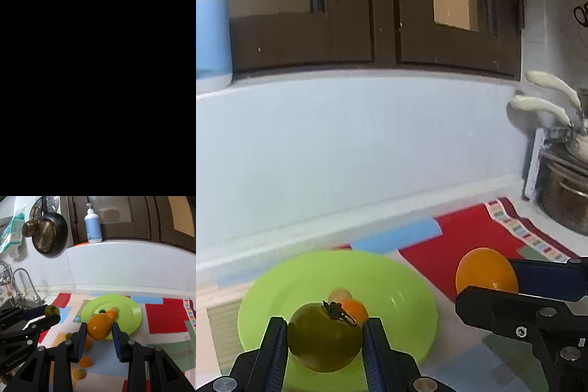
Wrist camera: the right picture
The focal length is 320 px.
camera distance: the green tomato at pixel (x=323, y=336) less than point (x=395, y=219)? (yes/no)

Yes.

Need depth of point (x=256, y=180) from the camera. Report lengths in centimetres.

About 34.5 centimetres.

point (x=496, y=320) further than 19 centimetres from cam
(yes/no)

No.

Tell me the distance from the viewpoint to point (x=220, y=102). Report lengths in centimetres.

About 28.9 centimetres.

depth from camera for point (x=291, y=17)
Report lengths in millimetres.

About 357 millimetres.

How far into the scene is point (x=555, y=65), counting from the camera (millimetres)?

About 607 millimetres.

